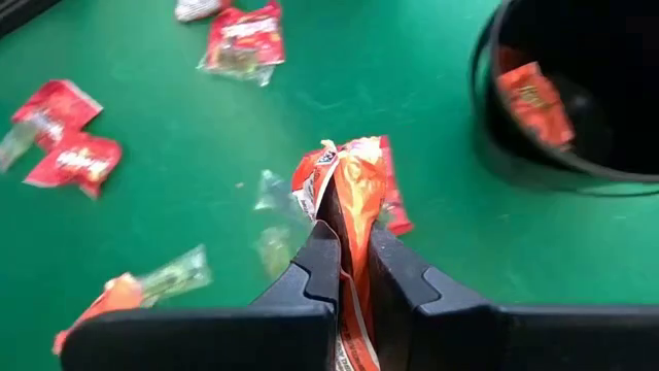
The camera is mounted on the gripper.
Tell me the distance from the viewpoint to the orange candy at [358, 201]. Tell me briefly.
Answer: 3.9 inches, roughly.
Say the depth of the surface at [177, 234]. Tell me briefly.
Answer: 12.6 inches from the camera.
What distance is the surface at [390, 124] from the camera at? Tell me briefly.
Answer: 12.4 inches, roughly.
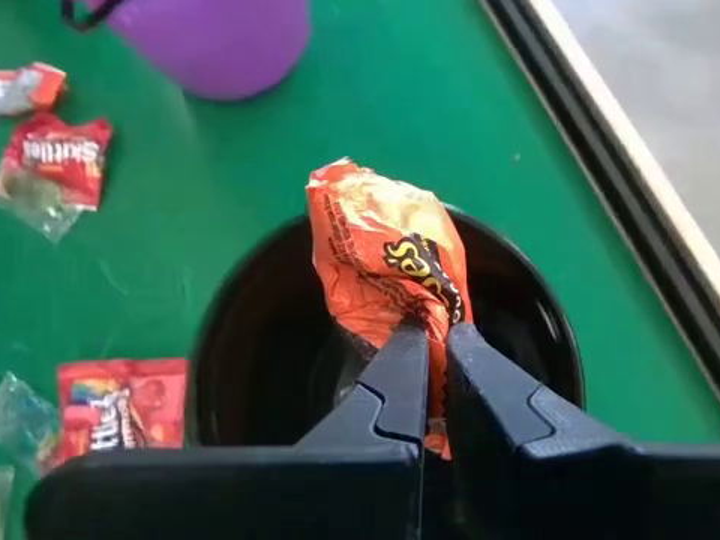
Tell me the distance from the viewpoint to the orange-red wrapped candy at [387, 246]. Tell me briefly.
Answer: 4.2 inches, roughly.
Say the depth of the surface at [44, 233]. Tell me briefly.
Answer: 14.1 inches from the camera.
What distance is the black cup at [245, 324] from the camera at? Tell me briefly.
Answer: 8.6 inches, roughly.
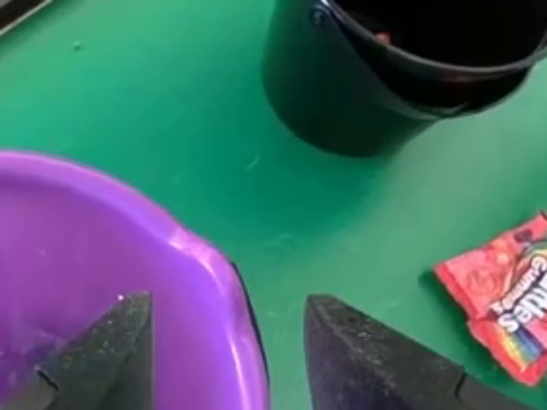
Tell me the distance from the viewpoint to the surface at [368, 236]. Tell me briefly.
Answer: 14.8 inches, roughly.
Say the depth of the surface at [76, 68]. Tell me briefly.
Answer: 14.4 inches from the camera.
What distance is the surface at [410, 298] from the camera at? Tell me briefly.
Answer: 14.4 inches, roughly.
